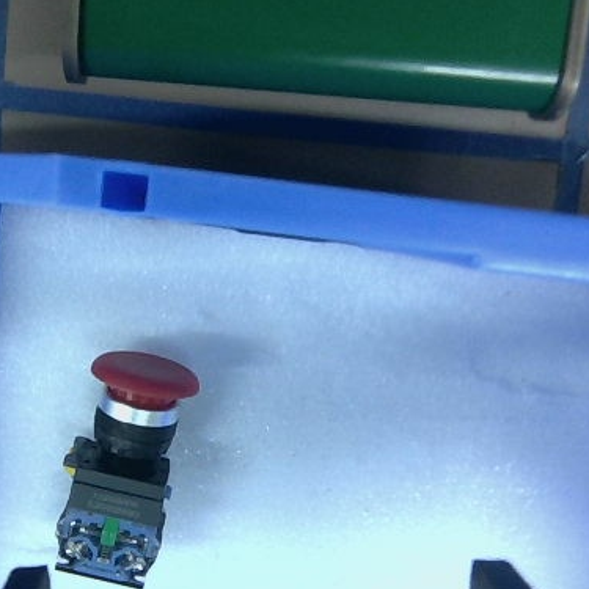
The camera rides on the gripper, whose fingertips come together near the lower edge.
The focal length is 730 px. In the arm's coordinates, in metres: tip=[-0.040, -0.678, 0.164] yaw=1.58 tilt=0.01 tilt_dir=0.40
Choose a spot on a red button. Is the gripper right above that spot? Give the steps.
Red button: at (143, 380)
Going straight down, the gripper lands at: (233, 437)
Gap right in the image ≈ -0.031 m
Gap up in the image ≈ 0.029 m
Image right, in the arm's axes = (cos(yaw), sin(yaw)) = (cos(1.58), sin(1.58)) = (-0.009, 1.000)
Image up, in the arm's axes = (-sin(yaw), cos(yaw)) = (-1.000, -0.009)
Move = gap right · image right + gap up · image up = -0.031 · (-0.009, 1.000) + 0.029 · (-1.000, -0.009) = (-0.029, -0.031) m
Goal = tip + move = (-0.040, -0.678) + (-0.029, -0.031) = (-0.069, -0.709) m
Length of the move = √((-0.029)² + (-0.031)²) = 0.042 m
Lined up (within 0.02 m)? 0.042 ≥ 0.02, so no
